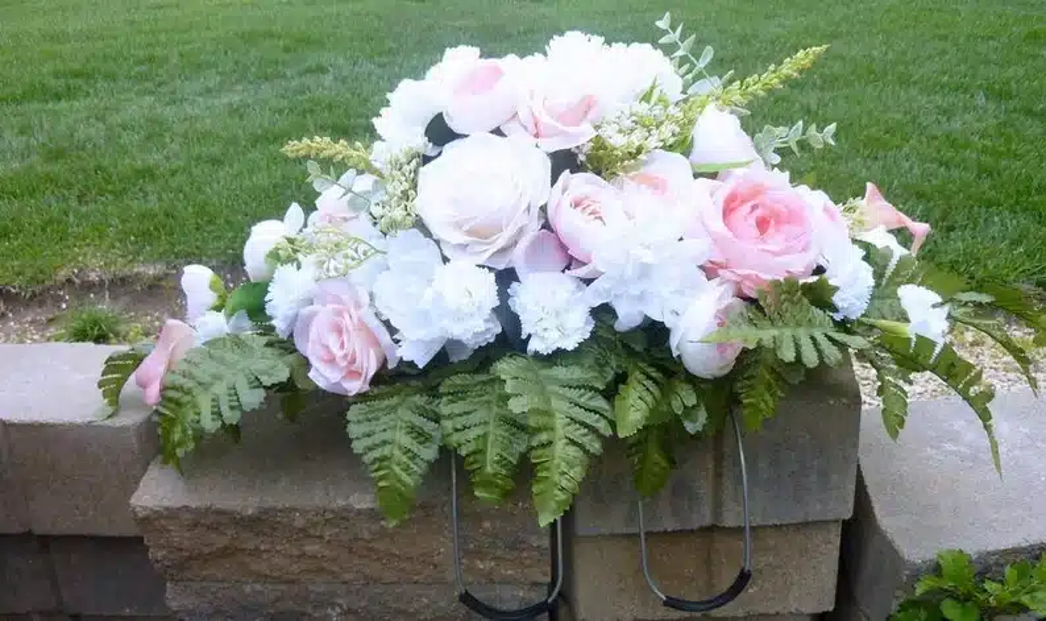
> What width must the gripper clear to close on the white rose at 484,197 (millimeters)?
It's about 95 mm across.
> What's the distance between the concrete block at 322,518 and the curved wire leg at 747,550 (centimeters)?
Around 31.5 cm, point to point.
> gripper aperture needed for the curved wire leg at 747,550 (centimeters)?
Approximately 8.7 cm.
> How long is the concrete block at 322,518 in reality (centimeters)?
Looks like 31.3 cm.
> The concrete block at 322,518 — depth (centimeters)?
About 114.0 cm.
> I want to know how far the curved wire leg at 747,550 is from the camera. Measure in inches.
Roughly 43.8 in.
